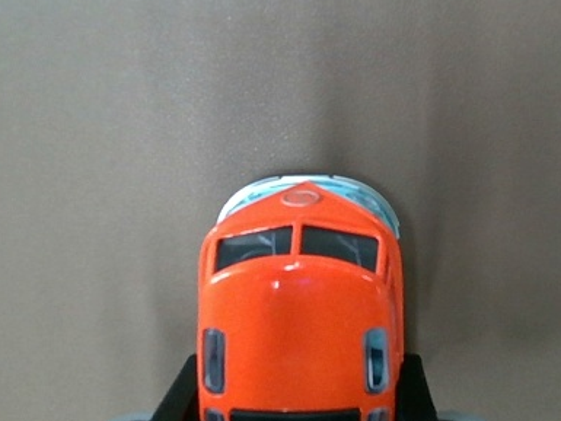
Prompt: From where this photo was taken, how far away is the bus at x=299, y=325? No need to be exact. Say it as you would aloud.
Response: Twelve centimetres

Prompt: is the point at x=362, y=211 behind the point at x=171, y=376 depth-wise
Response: No

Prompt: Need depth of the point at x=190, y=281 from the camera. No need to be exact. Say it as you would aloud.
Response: Seventeen centimetres

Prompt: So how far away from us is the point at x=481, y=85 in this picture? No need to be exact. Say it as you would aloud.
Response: Fifteen centimetres

